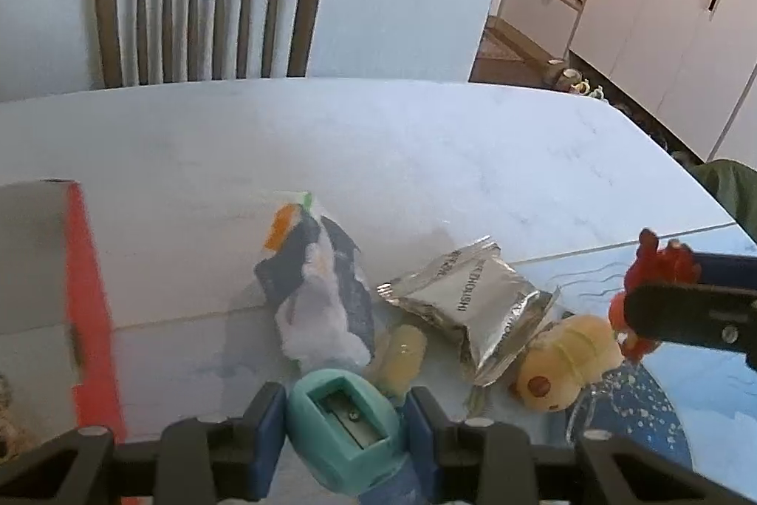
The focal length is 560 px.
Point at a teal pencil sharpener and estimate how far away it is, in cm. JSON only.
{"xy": [343, 433], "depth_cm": 13.0}
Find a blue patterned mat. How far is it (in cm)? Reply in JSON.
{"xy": [657, 429], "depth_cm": 32.6}
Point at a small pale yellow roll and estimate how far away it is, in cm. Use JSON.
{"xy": [399, 357], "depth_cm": 31.7}
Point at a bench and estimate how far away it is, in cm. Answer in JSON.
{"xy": [361, 150], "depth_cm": 47.8}
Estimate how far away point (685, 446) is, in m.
0.318
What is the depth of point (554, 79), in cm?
211.6
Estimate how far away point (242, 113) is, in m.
0.488
